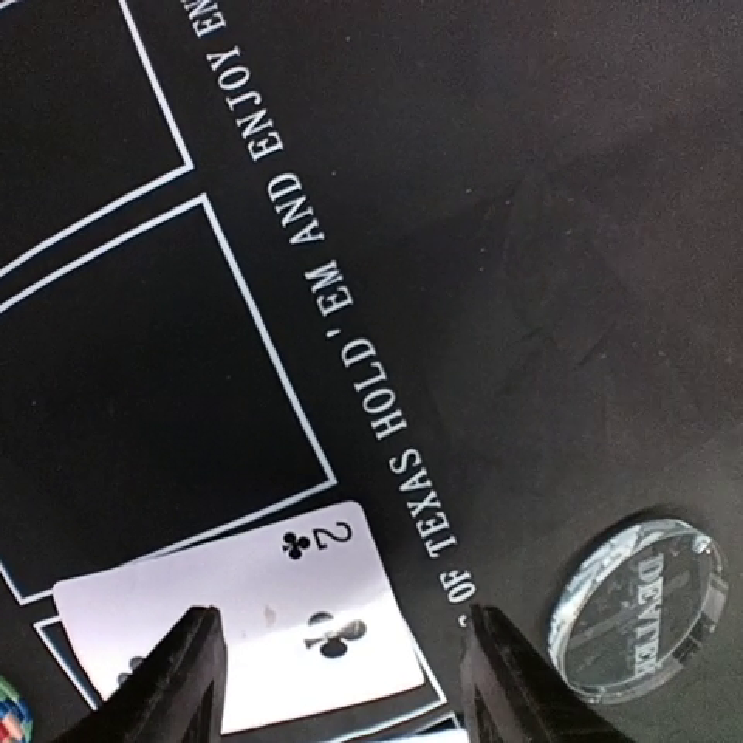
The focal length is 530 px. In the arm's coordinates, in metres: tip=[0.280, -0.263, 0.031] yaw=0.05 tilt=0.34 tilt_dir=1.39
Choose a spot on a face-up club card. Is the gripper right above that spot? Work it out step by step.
Face-up club card: at (318, 635)
Going straight down, the gripper lands at: (336, 576)
Gap right in the picture ≈ -0.005 m
Gap up in the picture ≈ -0.018 m
Picture right, in the arm's axes = (cos(yaw), sin(yaw)) = (cos(0.05), sin(0.05)) = (0.999, 0.050)
Picture up, in the arm's axes = (-sin(yaw), cos(yaw)) = (-0.050, 0.999)
Move = gap right × picture right + gap up × picture up = -0.005 × (0.999, 0.050) + (-0.018) × (-0.050, 0.999) = (-0.004, -0.018) m
Goal = tip + move = (0.280, -0.263) + (-0.004, -0.018) = (0.276, -0.281) m
Distance to move = √((-0.004)² + (-0.018)²) = 0.018 m
Lined up (within 0.02 m)? 0.018 < 0.02, so yes
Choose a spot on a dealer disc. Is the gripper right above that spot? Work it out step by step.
Dealer disc: at (641, 607)
Going straight down, the gripper lands at: (336, 576)
Gap right in the picture ≈ 0.086 m
Gap up in the picture ≈ -0.020 m
Picture right, in the arm's axes = (cos(yaw), sin(yaw)) = (cos(0.05), sin(0.05)) = (0.999, 0.050)
Picture up, in the arm's axes = (-sin(yaw), cos(yaw)) = (-0.050, 0.999)
Move = gap right × picture right + gap up × picture up = 0.086 × (0.999, 0.050) + (-0.020) × (-0.050, 0.999) = (0.087, -0.016) m
Goal = tip + move = (0.280, -0.263) + (0.087, -0.016) = (0.367, -0.279) m
Distance to move = √(0.087² + (-0.016)²) = 0.088 m
Lined up (within 0.02 m)? 0.088 ≥ 0.02, so no
